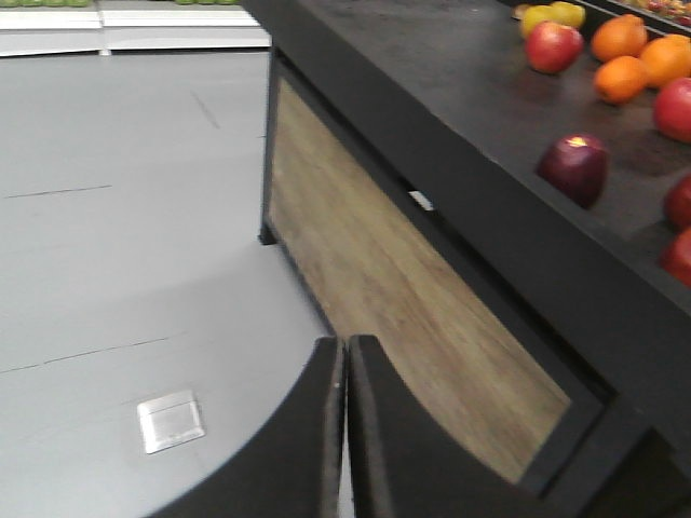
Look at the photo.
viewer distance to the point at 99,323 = 127.7 cm
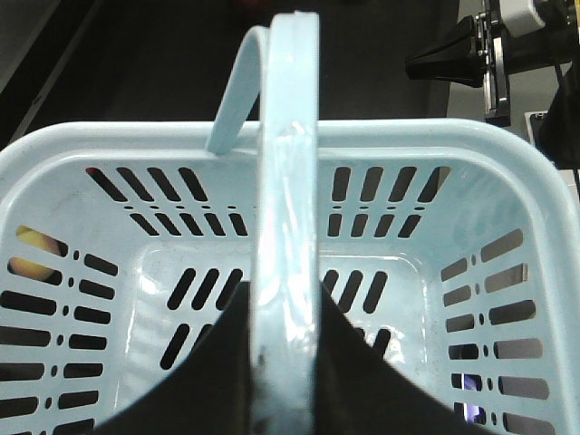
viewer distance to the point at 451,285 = 29.8 cm
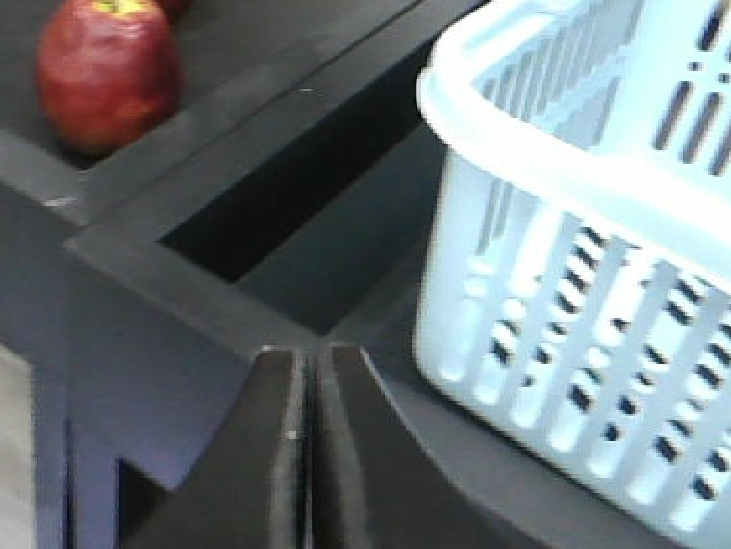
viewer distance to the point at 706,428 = 32.4 cm
